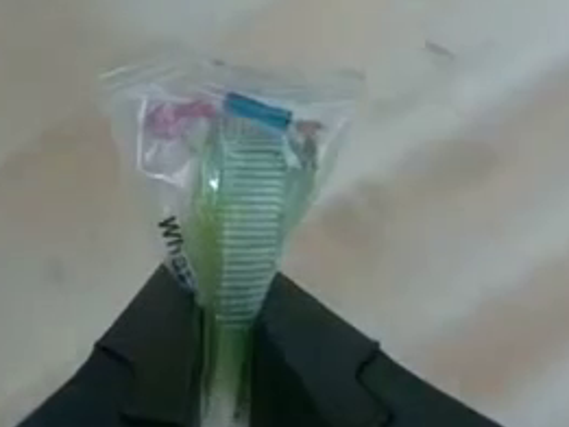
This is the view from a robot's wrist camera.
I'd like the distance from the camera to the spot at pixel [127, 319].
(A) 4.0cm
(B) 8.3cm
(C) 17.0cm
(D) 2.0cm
B
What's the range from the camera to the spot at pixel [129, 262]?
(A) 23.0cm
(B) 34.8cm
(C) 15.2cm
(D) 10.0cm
C
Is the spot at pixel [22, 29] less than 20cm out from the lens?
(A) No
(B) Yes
B
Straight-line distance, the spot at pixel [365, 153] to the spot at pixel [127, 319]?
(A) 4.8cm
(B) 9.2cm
B
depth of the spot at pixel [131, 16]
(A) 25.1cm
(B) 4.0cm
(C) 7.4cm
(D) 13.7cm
D
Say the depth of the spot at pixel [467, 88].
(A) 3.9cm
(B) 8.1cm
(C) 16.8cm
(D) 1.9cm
C
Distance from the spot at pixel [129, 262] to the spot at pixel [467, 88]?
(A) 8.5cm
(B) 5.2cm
A
